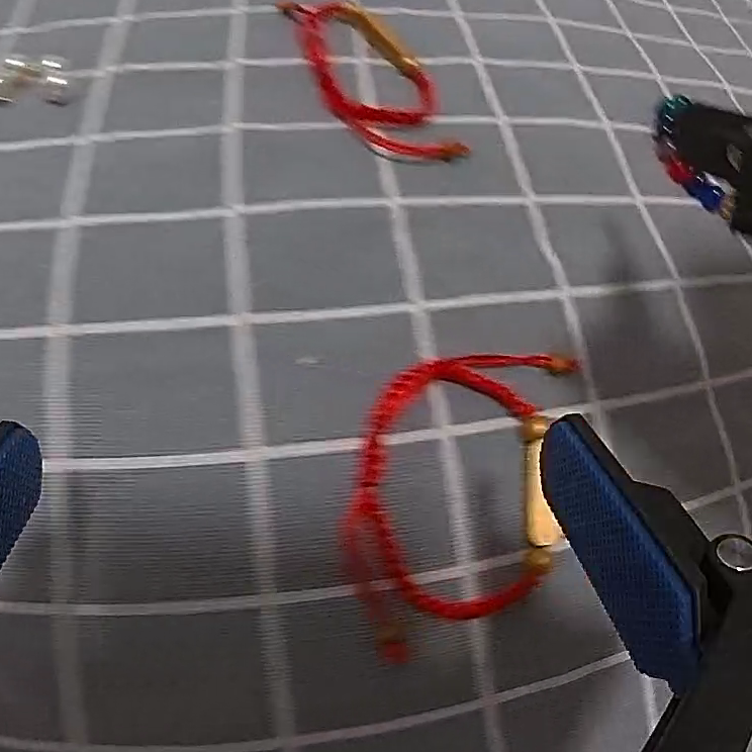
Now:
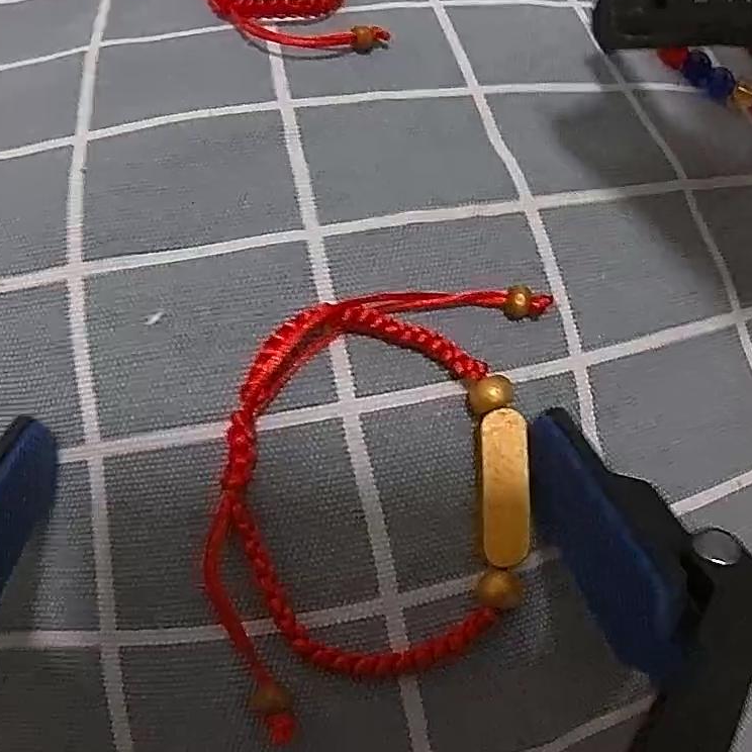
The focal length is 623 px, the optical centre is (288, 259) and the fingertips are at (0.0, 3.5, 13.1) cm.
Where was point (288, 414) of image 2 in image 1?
[404, 435]
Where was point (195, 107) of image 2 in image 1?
[323, 196]
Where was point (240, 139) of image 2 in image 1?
[359, 227]
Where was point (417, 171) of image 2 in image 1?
[491, 263]
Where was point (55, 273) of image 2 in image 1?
[222, 319]
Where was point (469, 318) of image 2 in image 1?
[525, 374]
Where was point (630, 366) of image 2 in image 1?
[628, 413]
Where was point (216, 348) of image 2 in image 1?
[352, 385]
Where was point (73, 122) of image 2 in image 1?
[223, 196]
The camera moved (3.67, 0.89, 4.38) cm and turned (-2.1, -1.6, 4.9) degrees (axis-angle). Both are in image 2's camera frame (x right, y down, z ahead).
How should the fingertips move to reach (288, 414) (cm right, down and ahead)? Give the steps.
Match in image 1: (404, 435)
Lens distortion: small
Corrected for the turn = (404, 435) rotated by (2.1, 1.6, -4.9) degrees = (435, 400)
Shift in x = 435 - 288 = 147 px
Pixels from centre = 435 - 288 = 147 px
Depth = (focal length × move right - pixels from centre × move ahead) / shift = (623 × 3.67 - 147 × 4.38) / 147 = (2286.41 - 643.86) / 147 = 1642.55 / 147 = 11.2 cm
Right of the camera = (x - centre x) × depth / focal length = (288 - 288) × 11.2 / 623 = 0.0 cm
Down from the camera = (y - centre y) × depth / focal length = (414 - 259) × 11.2 / 623 = 2.8 cm
From the fingertips = (right, down, depth) - fingertips = (0.0, 2.8, 11.2) - (0.0, 3.5, 13.1) = (0.0, -0.7, -1.9) cm
Is that point where the fingertips would close? maybe
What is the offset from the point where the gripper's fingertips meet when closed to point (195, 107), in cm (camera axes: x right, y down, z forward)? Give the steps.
Match in image 1: (323, 196)
Lens distortion: small
Corrected for the turn = (323, 196) rotated by (2.1, 1.6, -4.9) degrees = (334, 169)
Shift in x = 334 - 195 = 139 px
Pixels from centre = 334 - 288 = 46 px
Depth = (focal length × move right - pixels from centre × move ahead) / shift = (623 × 3.67 - 46 × 4.38) / 139 = (2286.41 - 201.48) / 139 = 2084.93 / 139 = 15.0 cm
Right of the camera ≈ -2.3 cm
Down from the camera ≈ -3.8 cm
From the fingertips = (right, down, depth) - fingertips = (-2.3, -3.8, 15.0) - (0.0, 3.5, 13.1) = (-2.3, -7.3, 1.9) cm
Is that point where the fingertips would close? no
